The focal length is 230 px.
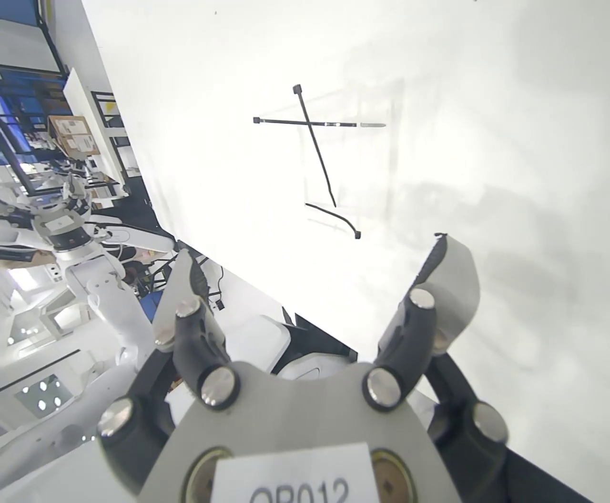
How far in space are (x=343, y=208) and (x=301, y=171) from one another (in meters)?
0.059

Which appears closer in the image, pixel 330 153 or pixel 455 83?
pixel 455 83

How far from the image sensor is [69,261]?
0.473 meters

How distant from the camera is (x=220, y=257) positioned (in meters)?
0.447

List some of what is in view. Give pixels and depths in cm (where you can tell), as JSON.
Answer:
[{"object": "desk", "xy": [477, 94], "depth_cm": 11.6}, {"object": "zip ties", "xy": [308, 124]}, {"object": "clear tray", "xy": [394, 142]}]

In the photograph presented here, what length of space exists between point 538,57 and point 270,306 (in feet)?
6.650

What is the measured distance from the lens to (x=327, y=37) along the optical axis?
0.159 m

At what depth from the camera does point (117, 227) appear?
5.157 ft

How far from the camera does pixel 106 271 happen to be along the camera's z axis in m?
0.516

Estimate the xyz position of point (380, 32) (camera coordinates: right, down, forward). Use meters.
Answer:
(0.045, -0.132, 0.136)

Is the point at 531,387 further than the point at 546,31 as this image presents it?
Yes

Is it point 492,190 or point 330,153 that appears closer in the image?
point 492,190

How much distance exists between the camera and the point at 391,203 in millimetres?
168

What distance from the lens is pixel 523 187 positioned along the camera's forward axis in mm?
116

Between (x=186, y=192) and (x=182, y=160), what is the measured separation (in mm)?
71

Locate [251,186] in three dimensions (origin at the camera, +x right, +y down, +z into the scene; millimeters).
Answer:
(-75, -72, 289)

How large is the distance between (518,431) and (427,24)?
28.4 cm

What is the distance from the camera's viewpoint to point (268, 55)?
19.9cm
